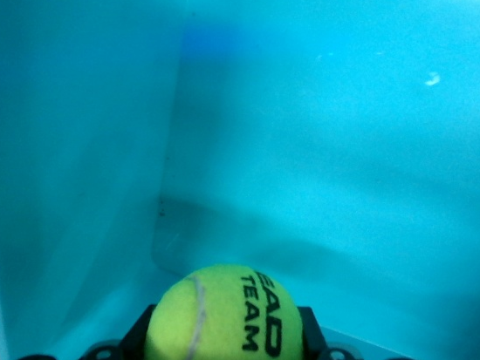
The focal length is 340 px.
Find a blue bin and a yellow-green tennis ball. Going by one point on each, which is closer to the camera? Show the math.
Blue bin: pixel (328, 139), depth ≈ 16.5 cm
Yellow-green tennis ball: pixel (223, 341), depth ≈ 11.1 cm
Depths: 11.1 < 16.5
Answer: yellow-green tennis ball
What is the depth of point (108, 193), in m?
0.15
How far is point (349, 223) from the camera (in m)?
0.18
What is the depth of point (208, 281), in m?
0.13
